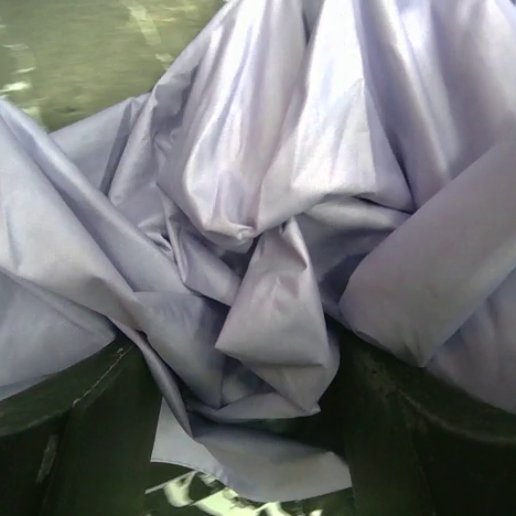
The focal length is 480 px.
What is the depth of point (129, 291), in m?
0.115
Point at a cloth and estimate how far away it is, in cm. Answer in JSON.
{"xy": [173, 225], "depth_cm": 13.0}
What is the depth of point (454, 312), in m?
0.102
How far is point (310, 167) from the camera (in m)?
0.117
